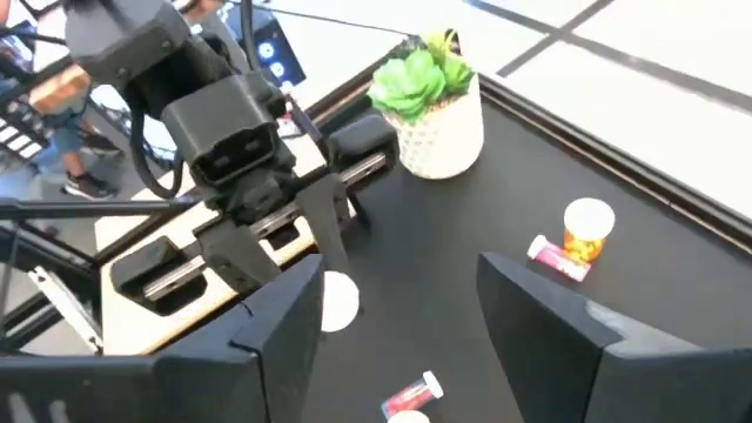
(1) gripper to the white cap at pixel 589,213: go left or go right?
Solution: right
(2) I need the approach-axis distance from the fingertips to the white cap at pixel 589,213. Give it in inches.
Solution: 10.8
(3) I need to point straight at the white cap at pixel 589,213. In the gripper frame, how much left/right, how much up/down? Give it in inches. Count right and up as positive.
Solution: (8.4, -3.4)
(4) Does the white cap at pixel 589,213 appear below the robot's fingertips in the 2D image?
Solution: no
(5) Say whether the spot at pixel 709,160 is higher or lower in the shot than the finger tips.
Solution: higher
